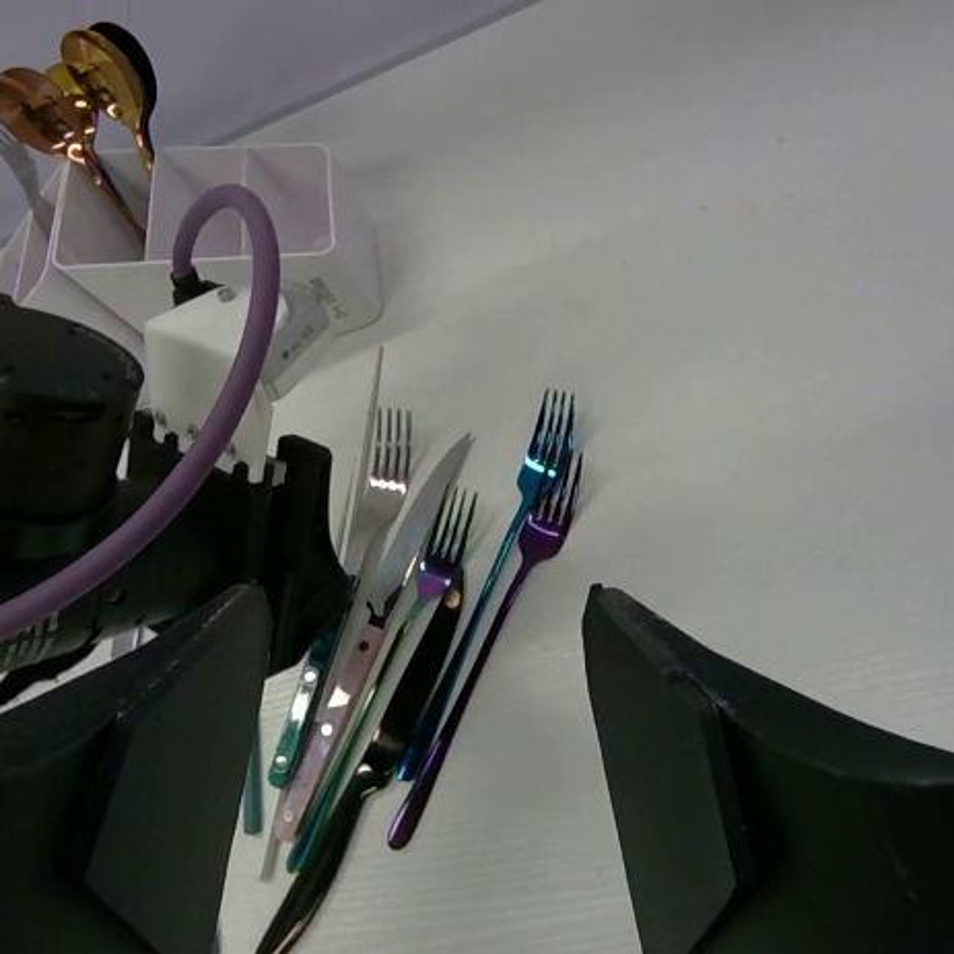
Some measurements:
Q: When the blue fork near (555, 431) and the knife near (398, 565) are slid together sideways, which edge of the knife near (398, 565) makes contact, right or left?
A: right
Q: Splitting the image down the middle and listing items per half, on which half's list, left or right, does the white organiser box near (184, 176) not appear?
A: right
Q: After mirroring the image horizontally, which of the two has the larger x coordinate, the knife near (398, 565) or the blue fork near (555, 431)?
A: the knife
